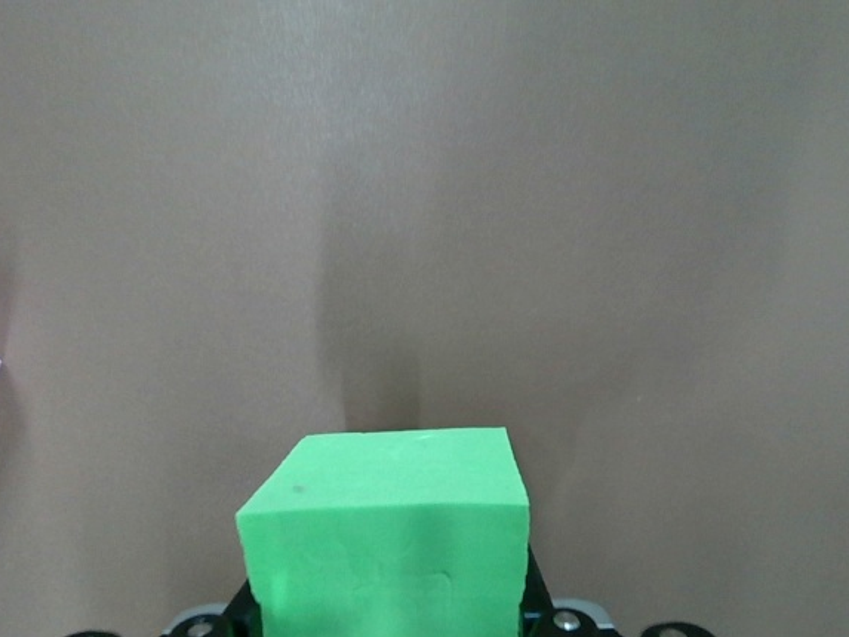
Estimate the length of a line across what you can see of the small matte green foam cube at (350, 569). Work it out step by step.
True size ≈ 5.7 cm
Edges: (248, 569), (525, 569)
Size in the image = 525 - 248 = 277 px
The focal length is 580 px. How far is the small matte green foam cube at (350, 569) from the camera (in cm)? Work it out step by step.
Distance from the camera = focal length · true size / size in the image = 580 · 5.7 / 277 = 11.9 cm
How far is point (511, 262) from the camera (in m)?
0.191
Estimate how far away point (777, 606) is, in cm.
21.3
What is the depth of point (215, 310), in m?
0.197
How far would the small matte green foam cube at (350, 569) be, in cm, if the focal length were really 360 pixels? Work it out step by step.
Distance from the camera = focal length · true size / size in the image = 360 · 5.7 / 277 = 7.4 cm
